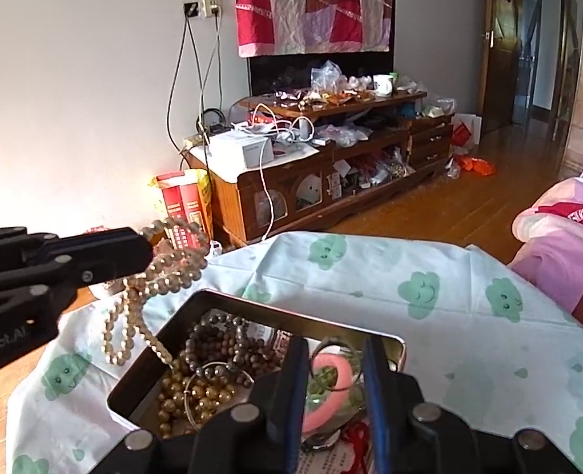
(1) what depth is pixel x=383, y=81 at
(Unit: feet) Just the number.
Solution: 4.7
(2) Depth reading at pixel x=282, y=123? (Unit: feet) Just the number.
Solution: 4.5
(3) What's the z-distance of pixel x=213, y=16 from the camera? (Unit: feet) Just the number.
Solution: 4.1
(4) What's the distance to pixel x=205, y=110 from the camera position? (Unit: feet) Just the number.
Solution: 4.7
(5) Where along the depth axis is pixel x=533, y=12, counting from the camera? (Unit: feet) Just the number.
Solution: 8.7
